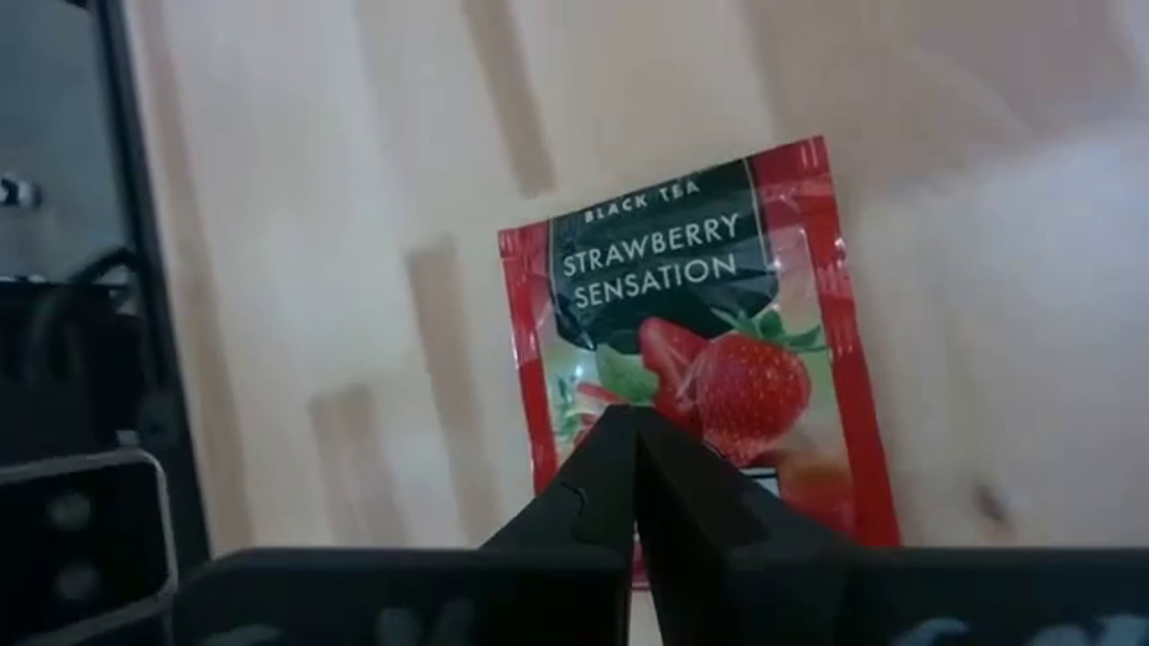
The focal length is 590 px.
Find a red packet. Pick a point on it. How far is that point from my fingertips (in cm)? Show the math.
Where the fingertips would meet: at (633, 426), depth ≈ 10.9 cm
Red packet: at (679, 289), depth ≈ 8.9 cm
Ahead = object depth − fingertip depth = 8.9 − 10.9 = -2.0 cm
Right of the fingertips ≈ 0.5 cm
Down from the fingertips ≈ -2.4 cm
Distance = √(ahead² + right² + down²) = √((-2.0)² + 0.5² + (-2.4)²) = 3.2 cm
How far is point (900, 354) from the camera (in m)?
0.078
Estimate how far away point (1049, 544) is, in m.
0.072
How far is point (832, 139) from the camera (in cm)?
8.2
